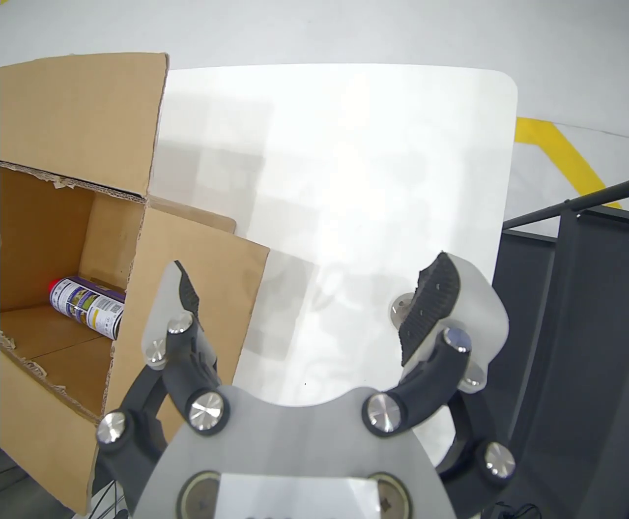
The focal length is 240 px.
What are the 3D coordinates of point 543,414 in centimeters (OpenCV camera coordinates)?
(48.6, 33.0, 42.2)

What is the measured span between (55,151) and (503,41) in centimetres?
142.8

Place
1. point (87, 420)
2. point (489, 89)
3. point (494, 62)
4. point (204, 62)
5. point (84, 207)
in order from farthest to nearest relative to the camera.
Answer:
point (204, 62)
point (494, 62)
point (84, 207)
point (489, 89)
point (87, 420)

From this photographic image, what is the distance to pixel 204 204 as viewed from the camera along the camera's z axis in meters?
0.369

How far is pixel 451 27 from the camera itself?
869 millimetres

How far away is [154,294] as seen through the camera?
19.9 centimetres

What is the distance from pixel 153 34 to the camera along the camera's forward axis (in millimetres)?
1150

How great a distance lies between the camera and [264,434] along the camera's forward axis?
0.053 metres

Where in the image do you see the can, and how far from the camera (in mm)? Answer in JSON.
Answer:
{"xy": [88, 305], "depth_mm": 334}

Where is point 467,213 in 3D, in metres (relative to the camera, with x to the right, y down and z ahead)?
(0.201, -0.050, 0.284)

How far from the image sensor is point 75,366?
27.4cm

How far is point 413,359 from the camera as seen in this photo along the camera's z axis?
8.0 cm

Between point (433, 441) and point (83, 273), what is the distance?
2.073 feet

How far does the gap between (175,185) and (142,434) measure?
0.396 m

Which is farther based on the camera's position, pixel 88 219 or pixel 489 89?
pixel 88 219

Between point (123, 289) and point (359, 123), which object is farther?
point (123, 289)

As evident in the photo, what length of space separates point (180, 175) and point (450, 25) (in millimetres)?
1253

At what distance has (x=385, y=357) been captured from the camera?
0.997 feet
